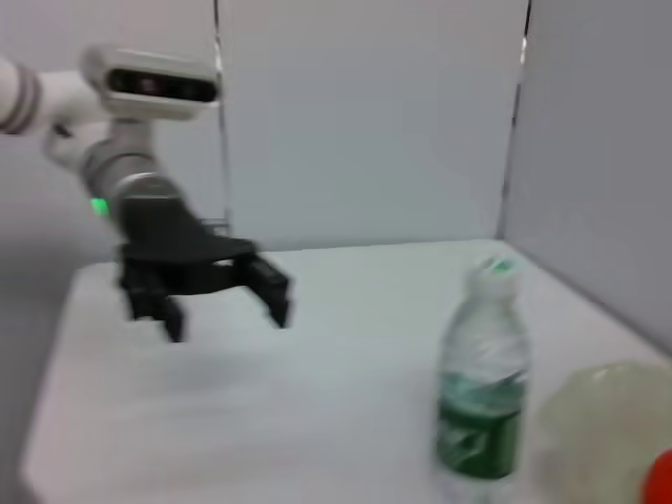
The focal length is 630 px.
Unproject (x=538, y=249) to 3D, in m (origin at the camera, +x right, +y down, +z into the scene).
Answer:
(0.266, -0.006, 0.869)

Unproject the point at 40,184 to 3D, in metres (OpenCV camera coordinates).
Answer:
(-0.362, -0.083, 0.769)

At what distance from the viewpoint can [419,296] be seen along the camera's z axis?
0.758m

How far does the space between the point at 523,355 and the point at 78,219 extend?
1.978ft

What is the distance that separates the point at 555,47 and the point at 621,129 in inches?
6.44

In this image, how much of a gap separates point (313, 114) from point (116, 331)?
0.365 m

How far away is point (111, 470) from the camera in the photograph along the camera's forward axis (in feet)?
1.544

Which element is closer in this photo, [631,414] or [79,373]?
[631,414]

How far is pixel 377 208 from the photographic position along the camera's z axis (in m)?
0.900

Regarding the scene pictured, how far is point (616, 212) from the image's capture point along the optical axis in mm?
711

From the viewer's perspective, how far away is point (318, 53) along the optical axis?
79.7 cm

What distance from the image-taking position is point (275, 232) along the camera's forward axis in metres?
0.882

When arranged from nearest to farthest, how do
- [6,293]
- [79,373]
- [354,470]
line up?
[354,470] → [79,373] → [6,293]

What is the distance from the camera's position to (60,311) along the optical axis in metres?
0.837

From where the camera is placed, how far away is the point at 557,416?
466mm

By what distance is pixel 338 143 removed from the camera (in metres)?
0.849

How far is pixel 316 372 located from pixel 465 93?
0.463m

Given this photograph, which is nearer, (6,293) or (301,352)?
(301,352)

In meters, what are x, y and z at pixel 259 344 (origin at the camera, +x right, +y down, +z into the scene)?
(-0.084, 0.092, 0.642)

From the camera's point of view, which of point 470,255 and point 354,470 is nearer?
point 354,470

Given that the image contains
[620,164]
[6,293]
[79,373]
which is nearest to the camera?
[79,373]

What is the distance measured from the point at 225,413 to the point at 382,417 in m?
0.133

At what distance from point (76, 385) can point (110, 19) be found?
413mm
